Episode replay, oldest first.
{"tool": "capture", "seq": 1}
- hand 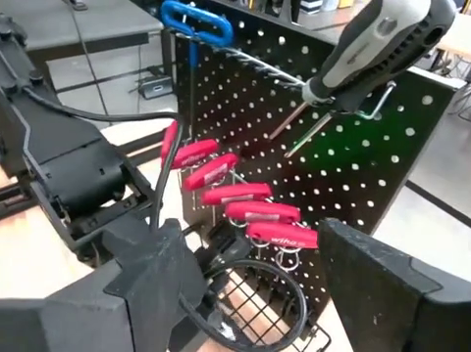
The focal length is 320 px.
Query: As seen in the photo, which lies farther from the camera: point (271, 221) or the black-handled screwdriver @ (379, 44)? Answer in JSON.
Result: {"answer": "point (271, 221)"}
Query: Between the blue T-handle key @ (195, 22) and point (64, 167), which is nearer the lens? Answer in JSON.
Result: {"answer": "point (64, 167)"}
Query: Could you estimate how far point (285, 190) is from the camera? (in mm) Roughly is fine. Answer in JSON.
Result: {"answer_mm": 342}
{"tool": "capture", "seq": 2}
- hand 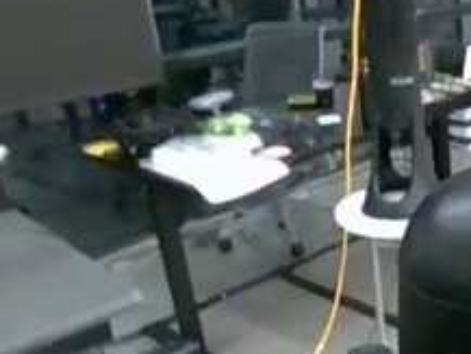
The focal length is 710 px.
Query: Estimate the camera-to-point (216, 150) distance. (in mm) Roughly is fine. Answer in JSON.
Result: {"answer_mm": 2257}
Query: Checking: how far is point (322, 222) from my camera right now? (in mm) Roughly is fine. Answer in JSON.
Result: {"answer_mm": 3513}
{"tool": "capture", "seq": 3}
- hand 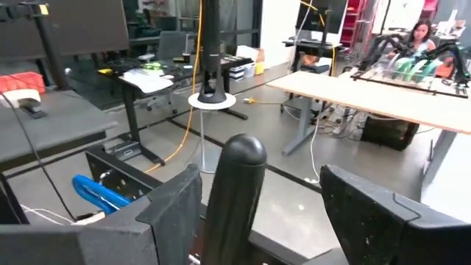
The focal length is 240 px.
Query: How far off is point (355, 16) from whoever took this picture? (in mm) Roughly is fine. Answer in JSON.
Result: {"answer_mm": 5208}
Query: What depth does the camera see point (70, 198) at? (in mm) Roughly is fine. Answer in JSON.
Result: {"answer_mm": 1830}
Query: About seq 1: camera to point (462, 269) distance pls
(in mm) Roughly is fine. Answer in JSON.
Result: {"answer_mm": 1556}
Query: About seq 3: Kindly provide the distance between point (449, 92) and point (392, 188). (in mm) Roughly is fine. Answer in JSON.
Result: {"answer_mm": 1004}
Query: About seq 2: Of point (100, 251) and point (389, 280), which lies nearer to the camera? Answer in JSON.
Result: {"answer": "point (389, 280)"}
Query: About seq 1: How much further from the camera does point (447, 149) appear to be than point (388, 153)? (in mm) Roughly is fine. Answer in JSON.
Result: {"answer_mm": 2037}
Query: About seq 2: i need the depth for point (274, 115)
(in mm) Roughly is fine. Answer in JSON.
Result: {"answer_mm": 2603}
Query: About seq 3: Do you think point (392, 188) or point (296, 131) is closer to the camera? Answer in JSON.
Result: {"answer": "point (392, 188)"}
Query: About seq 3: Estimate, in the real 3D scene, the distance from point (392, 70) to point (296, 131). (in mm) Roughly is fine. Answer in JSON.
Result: {"answer_mm": 1164}
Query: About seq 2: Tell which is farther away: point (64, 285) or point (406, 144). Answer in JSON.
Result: {"answer": "point (406, 144)"}
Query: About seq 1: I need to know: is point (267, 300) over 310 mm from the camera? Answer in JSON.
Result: {"answer": true}
